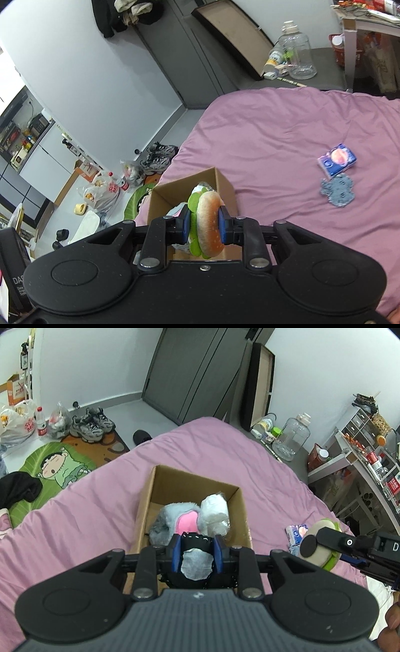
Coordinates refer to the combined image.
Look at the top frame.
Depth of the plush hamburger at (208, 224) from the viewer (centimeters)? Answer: About 11.7 cm.
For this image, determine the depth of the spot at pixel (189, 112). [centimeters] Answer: Depth: 173.4 cm.
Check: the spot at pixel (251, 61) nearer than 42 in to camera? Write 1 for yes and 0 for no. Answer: 1
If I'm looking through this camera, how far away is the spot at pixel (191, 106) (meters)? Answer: I'd estimate 1.746 m.
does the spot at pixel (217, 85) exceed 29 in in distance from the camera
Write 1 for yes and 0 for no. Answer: 1
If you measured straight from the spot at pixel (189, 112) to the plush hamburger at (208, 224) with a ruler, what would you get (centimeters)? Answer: Roughly 171.0 cm.
